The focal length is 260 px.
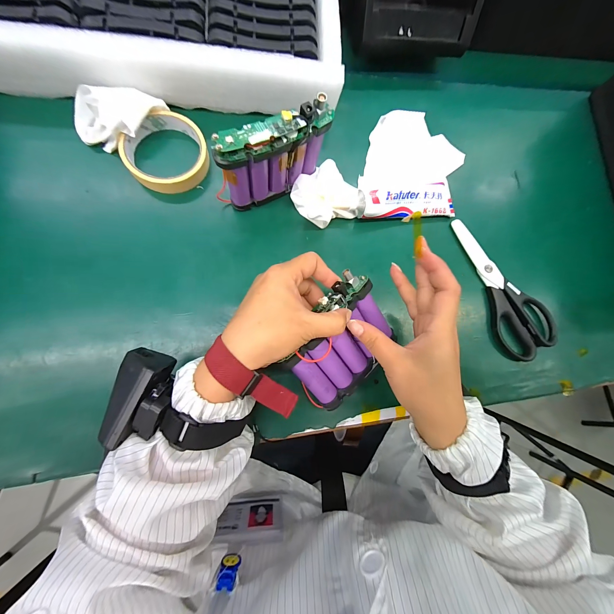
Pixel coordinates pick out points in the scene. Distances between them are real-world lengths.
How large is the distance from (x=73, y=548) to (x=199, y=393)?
0.493 feet

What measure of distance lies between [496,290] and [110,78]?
49.8cm

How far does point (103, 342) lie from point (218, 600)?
25.1cm

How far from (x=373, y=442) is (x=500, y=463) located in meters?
0.262

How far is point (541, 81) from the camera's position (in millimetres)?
413

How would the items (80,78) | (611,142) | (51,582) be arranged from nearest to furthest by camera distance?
(51,582) < (80,78) < (611,142)

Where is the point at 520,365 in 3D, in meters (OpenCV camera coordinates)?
(0.263, 0.072, 0.317)

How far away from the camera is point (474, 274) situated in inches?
12.99

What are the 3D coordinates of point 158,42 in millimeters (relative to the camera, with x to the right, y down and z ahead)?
(-146, -260, 253)

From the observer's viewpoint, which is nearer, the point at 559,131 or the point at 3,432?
the point at 3,432

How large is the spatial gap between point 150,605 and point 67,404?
7.01 inches

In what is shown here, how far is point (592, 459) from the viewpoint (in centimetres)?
69.2

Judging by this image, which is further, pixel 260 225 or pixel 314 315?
pixel 260 225

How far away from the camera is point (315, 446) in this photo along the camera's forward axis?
449 mm

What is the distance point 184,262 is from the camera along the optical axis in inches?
11.20

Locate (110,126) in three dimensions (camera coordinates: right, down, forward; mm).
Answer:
(-203, -187, 266)

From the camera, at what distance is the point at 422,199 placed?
31.7 centimetres

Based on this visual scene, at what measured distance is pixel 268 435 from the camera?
0.267 meters

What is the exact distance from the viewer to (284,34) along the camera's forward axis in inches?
11.65

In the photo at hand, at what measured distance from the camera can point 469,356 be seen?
31.3 centimetres

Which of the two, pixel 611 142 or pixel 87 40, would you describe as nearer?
pixel 87 40

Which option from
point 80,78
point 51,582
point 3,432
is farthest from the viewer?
point 80,78

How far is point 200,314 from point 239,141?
0.553 feet
